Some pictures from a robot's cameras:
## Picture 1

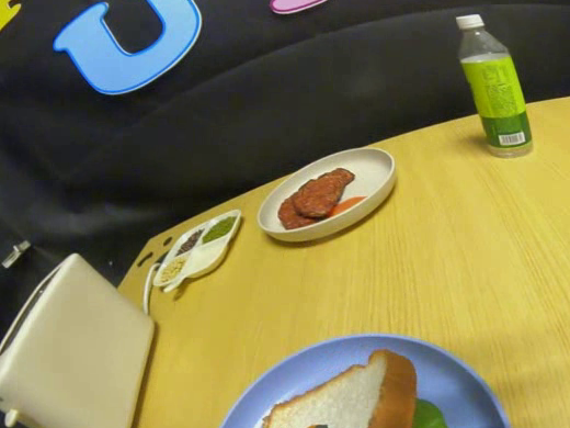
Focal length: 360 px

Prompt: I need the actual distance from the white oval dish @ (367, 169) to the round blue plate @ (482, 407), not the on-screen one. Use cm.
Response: About 41.5 cm.

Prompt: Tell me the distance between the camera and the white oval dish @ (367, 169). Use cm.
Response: Roughly 51.2 cm from the viewpoint.

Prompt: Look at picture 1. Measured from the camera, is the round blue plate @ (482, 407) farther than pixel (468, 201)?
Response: no

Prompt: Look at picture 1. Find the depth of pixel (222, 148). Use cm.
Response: I'd say 72.2 cm.

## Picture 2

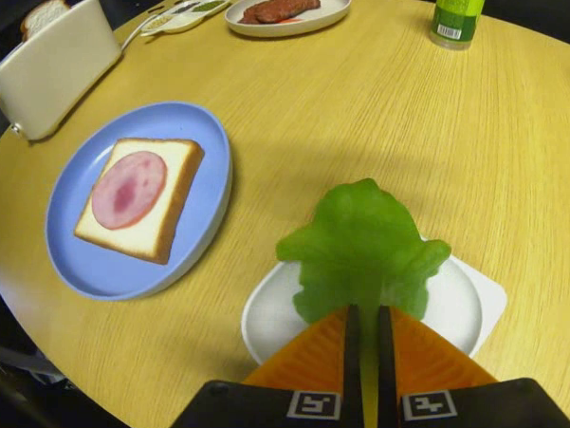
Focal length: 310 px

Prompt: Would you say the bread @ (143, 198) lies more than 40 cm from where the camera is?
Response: no

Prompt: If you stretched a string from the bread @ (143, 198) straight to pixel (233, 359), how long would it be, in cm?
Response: About 14.7 cm.

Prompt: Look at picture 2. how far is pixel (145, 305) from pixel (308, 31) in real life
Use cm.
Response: About 41.9 cm apart.

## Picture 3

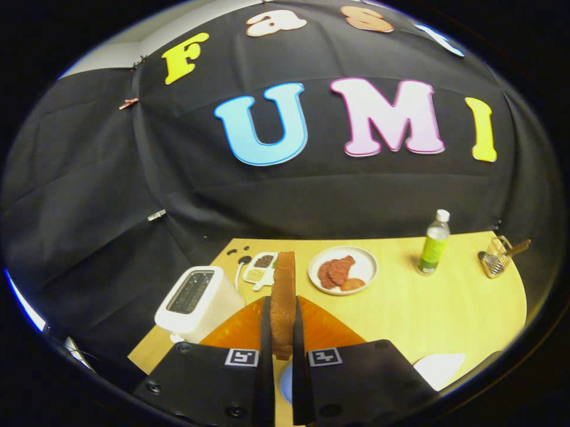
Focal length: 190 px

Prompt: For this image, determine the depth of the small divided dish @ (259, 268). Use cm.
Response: The small divided dish @ (259, 268) sits about 61.0 cm away.

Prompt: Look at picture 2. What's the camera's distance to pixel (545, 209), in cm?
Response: I'd estimate 18.0 cm.

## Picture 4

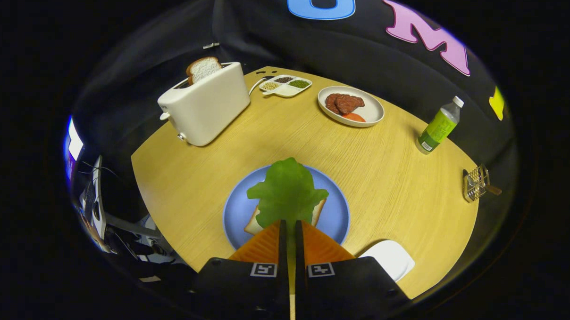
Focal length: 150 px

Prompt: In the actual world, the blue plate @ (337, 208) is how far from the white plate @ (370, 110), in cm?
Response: Estimated: 36.3 cm.

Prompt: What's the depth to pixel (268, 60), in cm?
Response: Somewhere near 68.9 cm.

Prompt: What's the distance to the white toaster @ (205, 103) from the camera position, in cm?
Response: 28.2 cm from the camera.

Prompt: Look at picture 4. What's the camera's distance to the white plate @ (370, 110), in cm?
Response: Roughly 40.1 cm.

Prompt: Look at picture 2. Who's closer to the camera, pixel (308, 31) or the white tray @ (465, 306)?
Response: The white tray @ (465, 306) is closer.

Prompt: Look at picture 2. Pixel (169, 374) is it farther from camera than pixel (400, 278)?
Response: yes

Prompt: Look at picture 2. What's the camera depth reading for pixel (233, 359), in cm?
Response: Estimated at 18.4 cm.

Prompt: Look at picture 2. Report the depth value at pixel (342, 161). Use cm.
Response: Depth: 24.3 cm.

